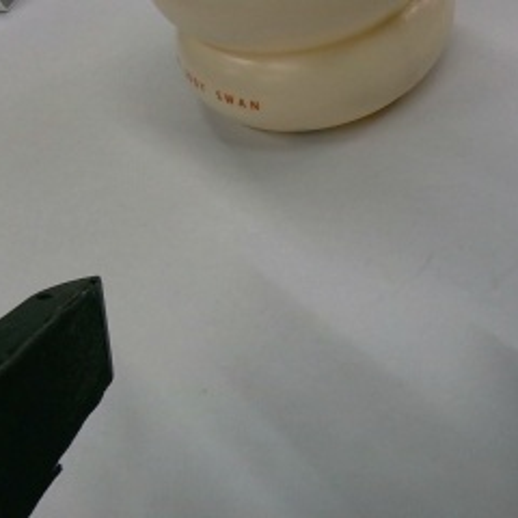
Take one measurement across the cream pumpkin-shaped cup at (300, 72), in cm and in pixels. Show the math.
Actual span ≈ 8.5 cm
Opposite edges: (192, 87), (438, 55)
Span in the image = √((438 − 192)² + (87 − 55)²) = 248 px
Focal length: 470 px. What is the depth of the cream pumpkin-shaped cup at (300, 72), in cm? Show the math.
Depth = focal length × actual span / span in the image = 470 × 8.5 / 248 = 16.1 cm
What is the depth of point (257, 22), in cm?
12.8
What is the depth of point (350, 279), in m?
0.14
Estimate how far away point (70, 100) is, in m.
0.21
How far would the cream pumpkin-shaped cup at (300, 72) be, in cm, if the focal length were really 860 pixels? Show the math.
Depth = focal length × actual span / span in the image = 860 × 8.5 / 248 = 29.5 cm
